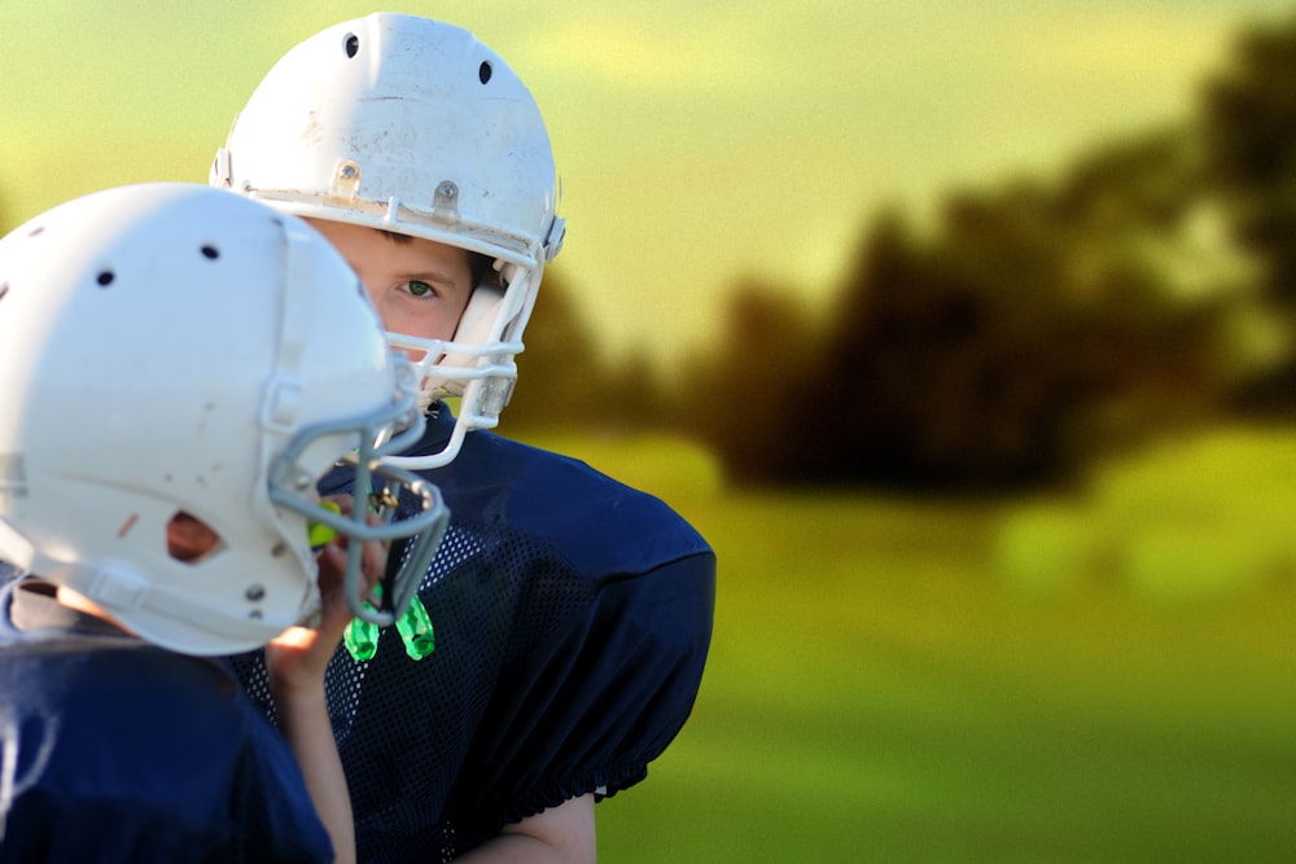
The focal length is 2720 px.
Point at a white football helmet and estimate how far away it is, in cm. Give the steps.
Location: (412, 176)
Edges: (319, 33), (521, 347)
Apparent size = sqrt((521 - 319)^2 + (347 - 33)^2) = 373 px
Physical size ≈ 26.0 cm
Depth = focal length * physical size / apparent size = 2720 * 26.0 / 373 = 189.6 cm
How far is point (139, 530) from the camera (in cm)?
148.3
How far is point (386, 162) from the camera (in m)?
1.855
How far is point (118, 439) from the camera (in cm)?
146.3
